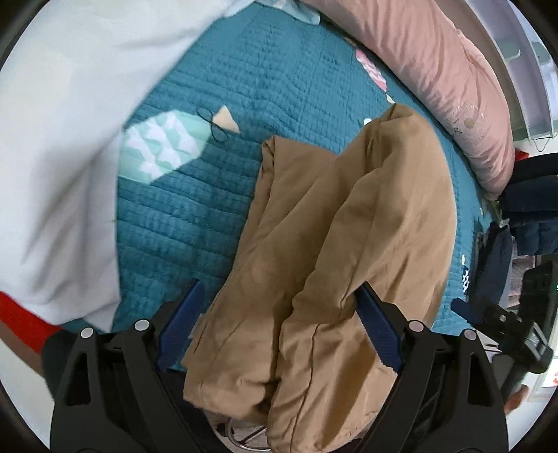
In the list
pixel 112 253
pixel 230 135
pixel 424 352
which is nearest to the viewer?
pixel 424 352

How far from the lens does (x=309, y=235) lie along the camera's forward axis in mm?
128

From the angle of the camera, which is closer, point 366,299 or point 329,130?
point 366,299

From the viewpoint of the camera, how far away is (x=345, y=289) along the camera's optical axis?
0.315 feet

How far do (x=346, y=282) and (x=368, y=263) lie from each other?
0.014 metres

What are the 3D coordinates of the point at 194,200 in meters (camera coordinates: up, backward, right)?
(0.021, -0.170, -0.073)

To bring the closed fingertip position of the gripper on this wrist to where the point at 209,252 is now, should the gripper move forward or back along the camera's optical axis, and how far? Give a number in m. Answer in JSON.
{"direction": "forward", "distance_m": 0.040}

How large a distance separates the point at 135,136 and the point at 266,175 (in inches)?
5.17

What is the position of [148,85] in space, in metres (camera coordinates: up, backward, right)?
(0.133, -0.141, -0.126)

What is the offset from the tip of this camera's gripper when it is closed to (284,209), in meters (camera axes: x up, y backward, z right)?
(0.047, -0.034, 0.003)

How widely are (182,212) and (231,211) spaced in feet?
0.140

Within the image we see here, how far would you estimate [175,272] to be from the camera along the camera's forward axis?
0.157 m

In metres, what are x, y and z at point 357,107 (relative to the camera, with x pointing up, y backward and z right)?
(0.180, -0.273, 0.118)

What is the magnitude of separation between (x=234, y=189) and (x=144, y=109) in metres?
0.125

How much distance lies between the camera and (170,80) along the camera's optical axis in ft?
0.538

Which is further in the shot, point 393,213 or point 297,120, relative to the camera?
point 297,120

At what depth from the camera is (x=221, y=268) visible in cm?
17.3

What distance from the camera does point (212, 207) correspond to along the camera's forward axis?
0.577ft

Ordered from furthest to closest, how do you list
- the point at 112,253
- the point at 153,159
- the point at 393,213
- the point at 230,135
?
the point at 230,135 → the point at 153,159 → the point at 112,253 → the point at 393,213

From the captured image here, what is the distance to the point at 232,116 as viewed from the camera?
0.627 feet

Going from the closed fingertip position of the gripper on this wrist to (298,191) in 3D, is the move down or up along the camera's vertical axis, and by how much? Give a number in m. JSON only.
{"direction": "up", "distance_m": 0.062}

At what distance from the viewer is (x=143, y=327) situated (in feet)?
0.208

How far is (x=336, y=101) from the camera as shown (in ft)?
0.841

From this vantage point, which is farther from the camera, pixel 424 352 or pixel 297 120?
pixel 297 120

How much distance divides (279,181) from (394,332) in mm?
142

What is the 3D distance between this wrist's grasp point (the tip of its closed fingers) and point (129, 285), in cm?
12.5

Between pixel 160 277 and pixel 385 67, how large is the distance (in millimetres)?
555
